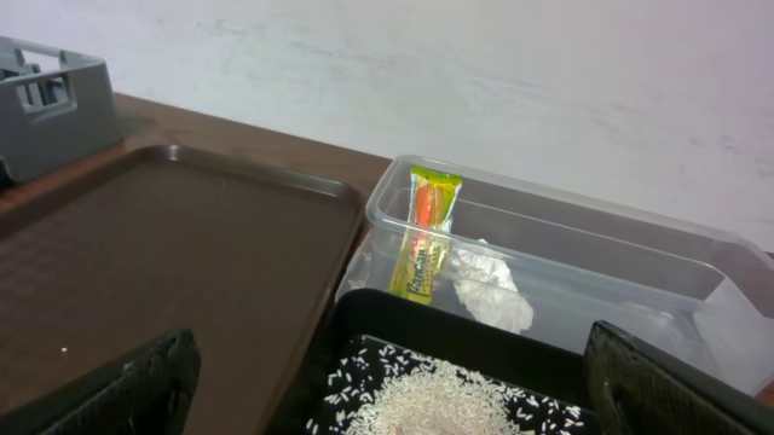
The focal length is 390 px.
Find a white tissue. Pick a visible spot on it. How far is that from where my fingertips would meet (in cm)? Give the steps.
Where the fingertips would meet: at (382, 359), depth ≈ 9.5 cm
White tissue: at (492, 301), depth ≈ 32.8 cm
Ahead = object depth - fingertip depth = 32.8 - 9.5 = 23.3 cm
Right of the fingertips ≈ 9.2 cm
Down from the fingertips ≈ 3.7 cm
Distance = sqrt(ahead^2 + right^2 + down^2) = sqrt(23.3^2 + 9.2^2 + 3.7^2) = 25.3 cm
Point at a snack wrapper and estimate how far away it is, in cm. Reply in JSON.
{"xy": [437, 185], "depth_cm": 35.0}
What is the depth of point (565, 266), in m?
0.309
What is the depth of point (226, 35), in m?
0.587
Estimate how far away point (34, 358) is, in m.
0.251
